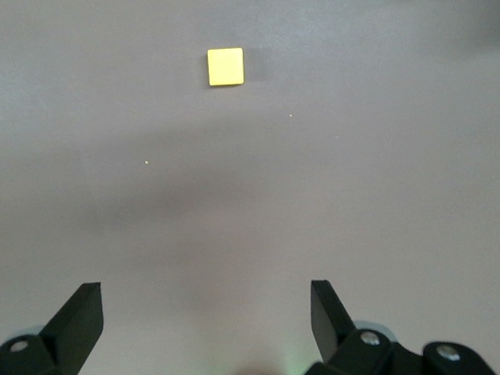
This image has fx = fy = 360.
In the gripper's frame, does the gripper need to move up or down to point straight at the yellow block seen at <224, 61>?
up
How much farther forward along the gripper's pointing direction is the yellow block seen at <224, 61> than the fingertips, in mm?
357 millimeters
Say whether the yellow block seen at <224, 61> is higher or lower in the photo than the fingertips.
higher
